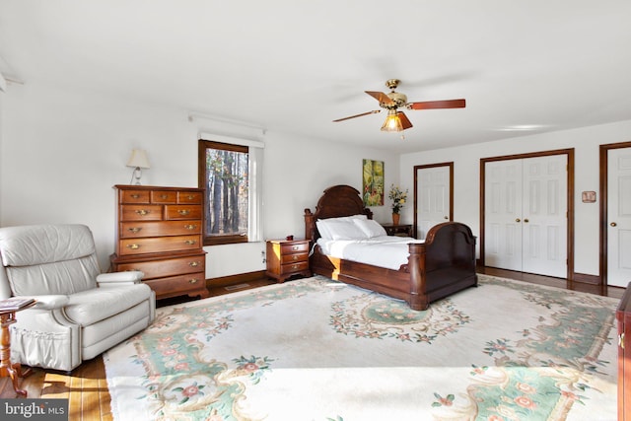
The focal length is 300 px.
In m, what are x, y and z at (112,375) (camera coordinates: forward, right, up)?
(2.12, -1.41, -1.15)

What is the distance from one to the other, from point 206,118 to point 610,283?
6.37 m

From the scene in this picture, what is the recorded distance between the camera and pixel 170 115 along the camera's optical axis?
3.98 metres

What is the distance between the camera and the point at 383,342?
2625 mm

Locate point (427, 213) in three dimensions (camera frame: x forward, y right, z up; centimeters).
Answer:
(672, 247, -7)

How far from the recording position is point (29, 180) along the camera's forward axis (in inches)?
123

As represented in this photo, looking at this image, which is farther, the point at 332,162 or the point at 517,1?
the point at 332,162

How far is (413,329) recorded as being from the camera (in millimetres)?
2893

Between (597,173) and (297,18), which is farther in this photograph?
(597,173)

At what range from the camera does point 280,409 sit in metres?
1.77

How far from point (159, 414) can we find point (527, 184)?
6.03 meters

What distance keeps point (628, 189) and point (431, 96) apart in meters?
3.48

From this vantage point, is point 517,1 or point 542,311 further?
point 542,311

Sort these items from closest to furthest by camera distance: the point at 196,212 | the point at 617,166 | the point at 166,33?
the point at 166,33, the point at 196,212, the point at 617,166

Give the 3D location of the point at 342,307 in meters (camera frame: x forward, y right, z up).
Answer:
(3.54, 0.32, -1.12)

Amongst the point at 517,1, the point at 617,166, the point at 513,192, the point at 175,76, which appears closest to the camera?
the point at 517,1

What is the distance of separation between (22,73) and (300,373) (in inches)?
147

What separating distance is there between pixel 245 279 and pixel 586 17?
4.57m

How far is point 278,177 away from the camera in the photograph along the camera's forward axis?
5059mm

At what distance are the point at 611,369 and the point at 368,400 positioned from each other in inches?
71.9

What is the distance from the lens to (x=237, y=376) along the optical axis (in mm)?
2115

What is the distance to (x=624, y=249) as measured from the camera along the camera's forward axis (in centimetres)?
439

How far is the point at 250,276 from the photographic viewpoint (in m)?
4.77
